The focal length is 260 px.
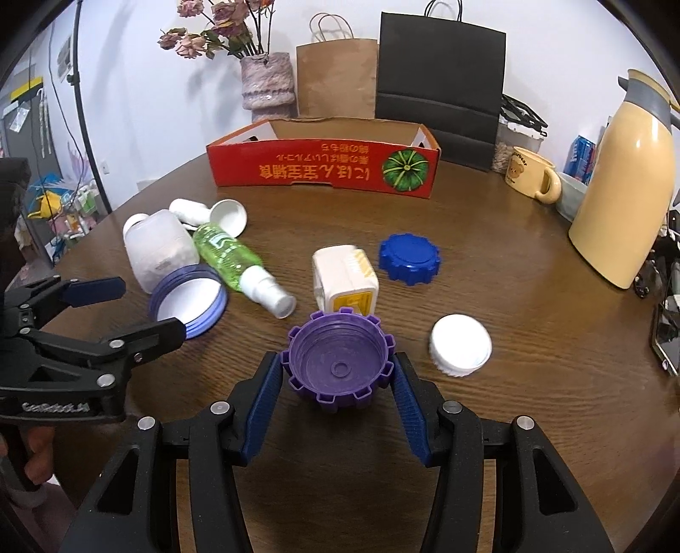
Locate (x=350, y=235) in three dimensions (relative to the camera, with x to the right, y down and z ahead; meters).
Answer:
(0.014, -0.052, 0.249)

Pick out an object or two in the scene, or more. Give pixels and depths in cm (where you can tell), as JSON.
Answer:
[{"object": "open red cardboard box", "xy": [323, 164], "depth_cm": 30.5}, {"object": "mug", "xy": [531, 179], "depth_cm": 33.9}, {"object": "brown round table", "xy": [510, 255], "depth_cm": 23.2}, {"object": "vase", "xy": [268, 83], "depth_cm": 43.9}, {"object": "yellow thermos", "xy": [625, 183]}, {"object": "white cap", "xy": [460, 345], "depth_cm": 14.3}]

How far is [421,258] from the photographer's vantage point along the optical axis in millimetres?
198

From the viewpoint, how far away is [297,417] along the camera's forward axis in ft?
0.43

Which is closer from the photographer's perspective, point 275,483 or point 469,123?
point 275,483

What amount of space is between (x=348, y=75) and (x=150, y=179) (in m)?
1.01

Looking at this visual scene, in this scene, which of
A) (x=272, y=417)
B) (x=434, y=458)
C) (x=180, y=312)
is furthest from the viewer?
(x=180, y=312)

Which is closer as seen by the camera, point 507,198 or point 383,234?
point 383,234

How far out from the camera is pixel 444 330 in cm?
15.1

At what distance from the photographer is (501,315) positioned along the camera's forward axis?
0.18m

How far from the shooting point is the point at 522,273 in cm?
21.3

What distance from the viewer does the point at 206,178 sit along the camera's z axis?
1.296 ft

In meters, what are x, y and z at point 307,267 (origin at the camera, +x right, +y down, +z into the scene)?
(-0.024, -0.018, 0.217)

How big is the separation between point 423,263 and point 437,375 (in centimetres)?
8.8

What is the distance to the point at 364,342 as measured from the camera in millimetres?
129

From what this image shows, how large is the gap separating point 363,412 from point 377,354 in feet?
0.13

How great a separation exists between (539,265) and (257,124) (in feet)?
1.71

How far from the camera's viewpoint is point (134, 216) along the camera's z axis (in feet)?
0.72
